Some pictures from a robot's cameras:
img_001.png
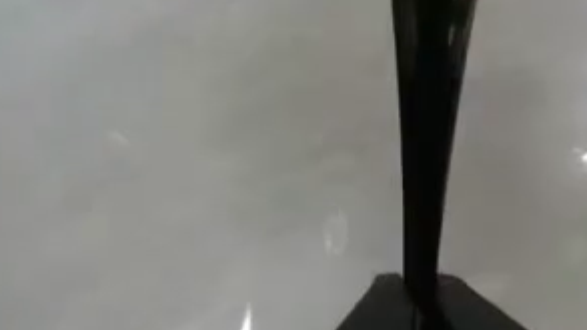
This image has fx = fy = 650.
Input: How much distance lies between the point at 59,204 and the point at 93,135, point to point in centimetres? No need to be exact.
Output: roughly 2 centimetres
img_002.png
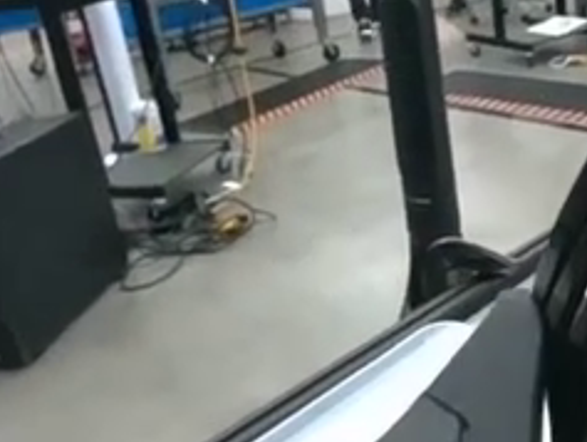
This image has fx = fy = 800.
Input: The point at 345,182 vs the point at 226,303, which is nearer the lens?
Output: The closer one is the point at 226,303.
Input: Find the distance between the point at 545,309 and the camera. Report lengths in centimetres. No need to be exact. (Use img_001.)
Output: Approximately 13 centimetres.
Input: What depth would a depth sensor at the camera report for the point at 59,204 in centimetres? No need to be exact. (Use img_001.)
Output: About 15 centimetres.
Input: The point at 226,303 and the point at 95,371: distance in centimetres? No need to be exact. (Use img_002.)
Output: Roughly 43 centimetres in a straight line.
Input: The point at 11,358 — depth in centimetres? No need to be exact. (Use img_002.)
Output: Close to 250 centimetres.
